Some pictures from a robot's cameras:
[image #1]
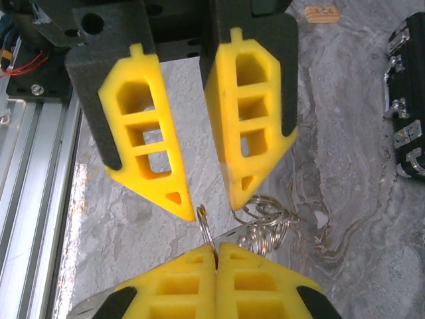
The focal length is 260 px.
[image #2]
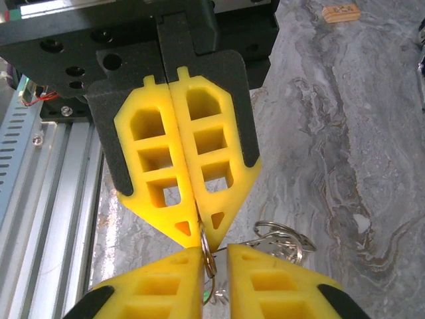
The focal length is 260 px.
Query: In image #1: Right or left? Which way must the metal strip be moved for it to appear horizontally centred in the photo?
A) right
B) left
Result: A)
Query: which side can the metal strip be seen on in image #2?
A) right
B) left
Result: B)
